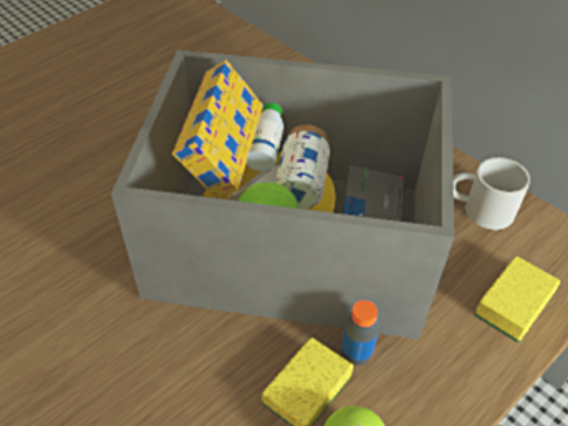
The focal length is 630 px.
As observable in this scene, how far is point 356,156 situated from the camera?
1.03m

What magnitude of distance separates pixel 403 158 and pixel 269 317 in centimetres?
33.9

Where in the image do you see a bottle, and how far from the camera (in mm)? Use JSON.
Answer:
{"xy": [265, 138], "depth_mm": 901}

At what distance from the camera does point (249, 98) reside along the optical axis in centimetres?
92.1

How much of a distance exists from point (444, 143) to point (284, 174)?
213 millimetres

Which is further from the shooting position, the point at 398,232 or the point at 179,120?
the point at 179,120

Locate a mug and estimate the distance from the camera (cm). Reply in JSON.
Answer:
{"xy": [489, 201], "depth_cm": 97.2}

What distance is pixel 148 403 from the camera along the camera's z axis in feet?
2.63

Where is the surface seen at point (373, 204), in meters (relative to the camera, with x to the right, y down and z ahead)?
(0.137, -0.012, 0.977)

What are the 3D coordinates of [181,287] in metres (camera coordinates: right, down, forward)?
(-0.143, 0.104, 0.872)

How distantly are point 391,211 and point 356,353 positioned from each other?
25.1 centimetres

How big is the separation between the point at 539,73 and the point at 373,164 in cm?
35.6

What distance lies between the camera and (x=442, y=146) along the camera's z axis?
81.0 centimetres

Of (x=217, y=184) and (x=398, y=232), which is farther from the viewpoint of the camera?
(x=217, y=184)

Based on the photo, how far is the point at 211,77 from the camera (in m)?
0.89

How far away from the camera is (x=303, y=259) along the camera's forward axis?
2.565 ft

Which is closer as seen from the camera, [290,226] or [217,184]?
[290,226]

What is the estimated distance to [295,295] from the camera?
33.17 inches

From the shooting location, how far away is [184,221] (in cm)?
76.4

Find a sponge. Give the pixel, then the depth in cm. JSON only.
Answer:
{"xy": [307, 385], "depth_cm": 78.9}
